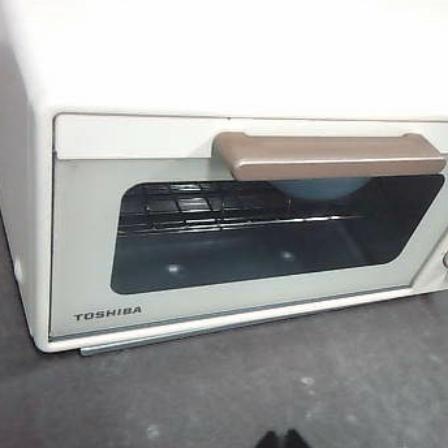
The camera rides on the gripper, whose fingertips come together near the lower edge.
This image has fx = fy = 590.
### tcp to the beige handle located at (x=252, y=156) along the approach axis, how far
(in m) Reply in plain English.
0.184 meters or so.

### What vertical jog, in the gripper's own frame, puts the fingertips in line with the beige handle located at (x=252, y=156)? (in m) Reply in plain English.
The gripper should go 0.038 meters up.

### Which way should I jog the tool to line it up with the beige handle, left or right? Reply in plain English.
Hmm, left.

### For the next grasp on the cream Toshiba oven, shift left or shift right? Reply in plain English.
Left, as far as I can tell.

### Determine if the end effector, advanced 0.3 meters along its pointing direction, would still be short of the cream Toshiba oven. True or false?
False

